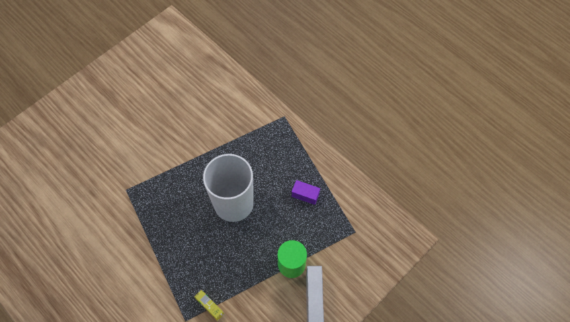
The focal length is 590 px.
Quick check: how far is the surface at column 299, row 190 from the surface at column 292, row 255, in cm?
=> 13.6
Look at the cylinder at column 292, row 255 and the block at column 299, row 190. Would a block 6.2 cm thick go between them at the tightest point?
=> yes
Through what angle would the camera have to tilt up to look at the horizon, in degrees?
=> 65
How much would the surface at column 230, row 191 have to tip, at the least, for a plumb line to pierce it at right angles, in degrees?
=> 0
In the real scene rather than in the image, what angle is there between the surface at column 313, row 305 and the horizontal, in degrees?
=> 0
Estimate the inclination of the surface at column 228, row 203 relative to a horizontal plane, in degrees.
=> 88
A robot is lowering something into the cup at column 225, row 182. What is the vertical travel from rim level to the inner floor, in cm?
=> 11.3
